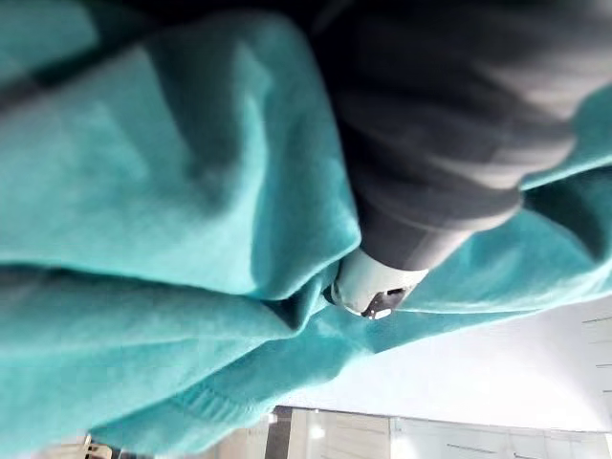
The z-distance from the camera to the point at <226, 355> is 0.085 meters.
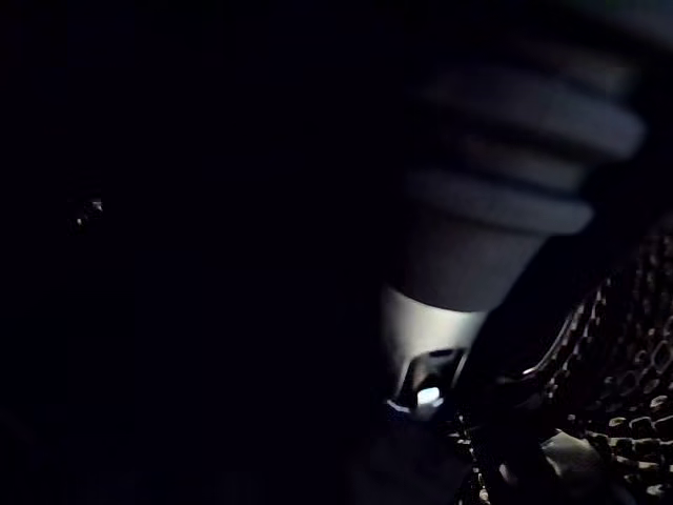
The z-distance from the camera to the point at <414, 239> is 0.080 meters.
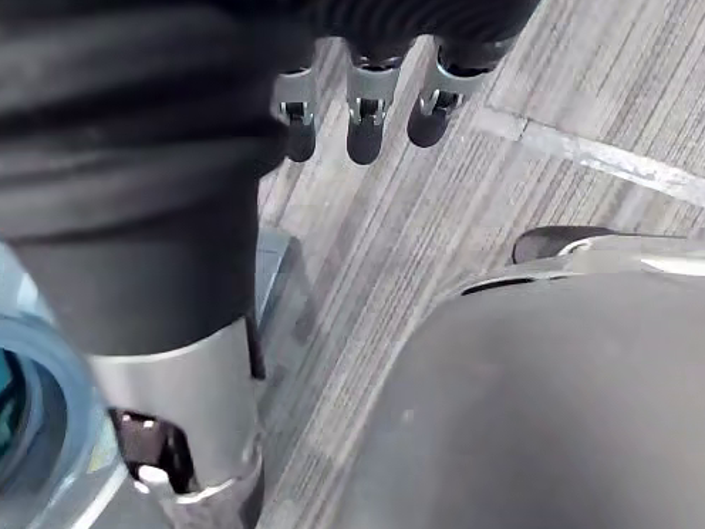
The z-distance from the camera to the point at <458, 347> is 0.094 meters.
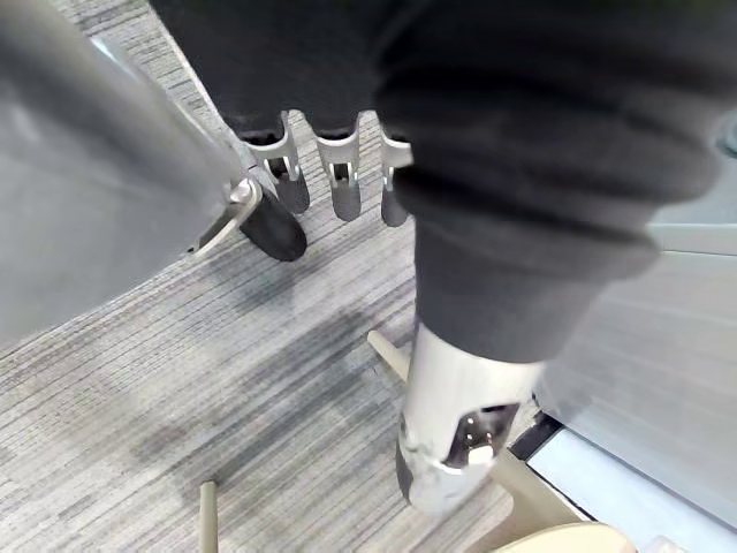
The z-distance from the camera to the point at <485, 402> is 0.091 meters.
